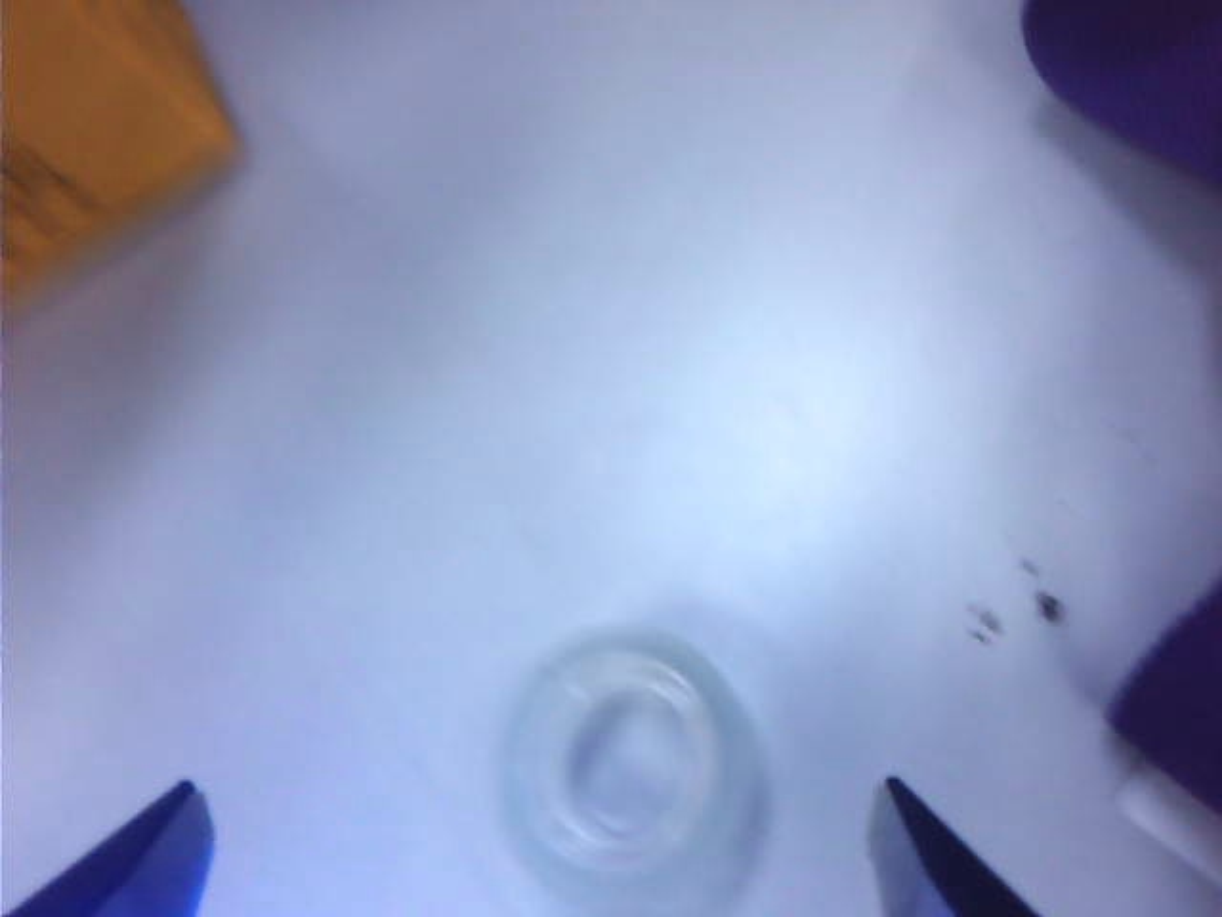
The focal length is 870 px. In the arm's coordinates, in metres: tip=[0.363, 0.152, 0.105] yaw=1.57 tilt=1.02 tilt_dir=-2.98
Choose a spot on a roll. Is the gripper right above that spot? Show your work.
Roll: at (627, 767)
Spot straight below the gripper: (681, 830)
Error right in the image ≈ -0.011 m
Error up in the image ≈ 0.011 m
Image right, in the arm's axes = (cos(yaw), sin(yaw)) = (cos(1.57), sin(1.57)) = (0.001, 1.000)
Image up, in the arm's axes = (-sin(yaw), cos(yaw)) = (-1.000, 0.001)
Move = error right × image right + error up × image up = -0.011 × (0.001, 1.000) + 0.011 × (-1.000, 0.001) = (-0.011, -0.011) m
New position = tip + move = (0.363, 0.152) + (-0.011, -0.011) = (0.352, 0.141) m
Distance to move = √((-0.011)² + (-0.011)²) = 0.016 m
Lined up (within 0.02 m)? 0.016 < 0.02, so yes
